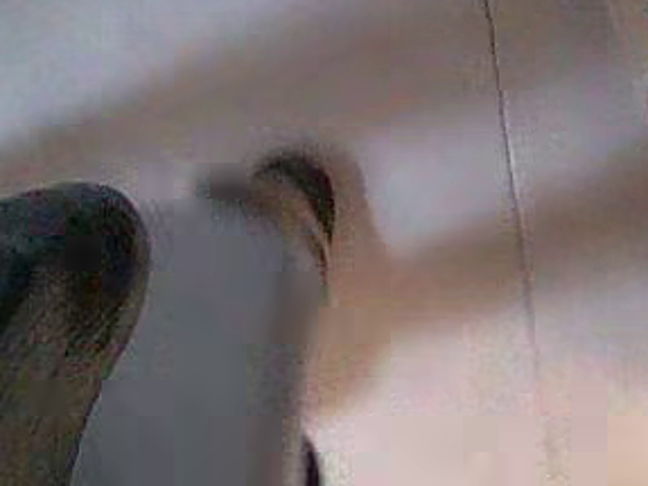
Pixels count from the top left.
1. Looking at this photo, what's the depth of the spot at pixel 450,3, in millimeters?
Estimated at 598 mm.
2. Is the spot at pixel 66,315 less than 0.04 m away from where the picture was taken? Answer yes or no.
no
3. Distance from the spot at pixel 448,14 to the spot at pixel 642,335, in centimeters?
My estimate is 27.0 cm.
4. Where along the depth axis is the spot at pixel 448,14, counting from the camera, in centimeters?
Maybe 60.0 cm.
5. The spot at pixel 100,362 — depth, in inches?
Somewhere near 3.9 in.
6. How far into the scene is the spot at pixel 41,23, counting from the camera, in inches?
It's roughly 24.2 in from the lens.
